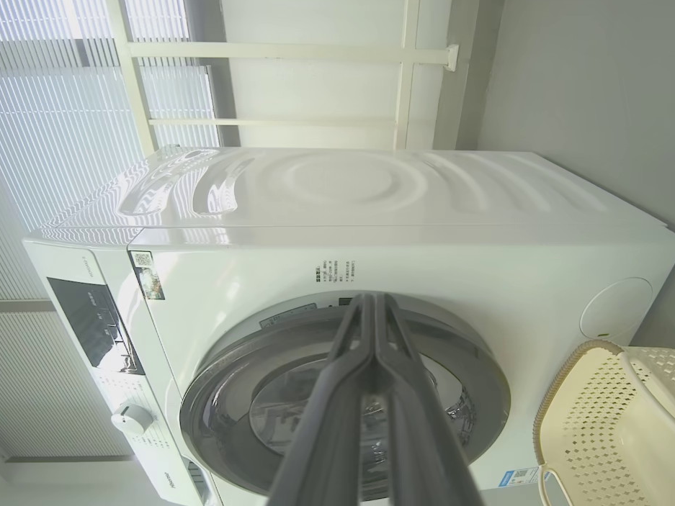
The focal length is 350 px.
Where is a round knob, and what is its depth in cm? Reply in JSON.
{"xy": [132, 418], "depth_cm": 52.2}
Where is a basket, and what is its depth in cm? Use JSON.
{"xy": [654, 436], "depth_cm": 52.3}
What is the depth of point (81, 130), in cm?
126.5
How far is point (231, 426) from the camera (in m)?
0.521
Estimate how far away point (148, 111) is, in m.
1.169
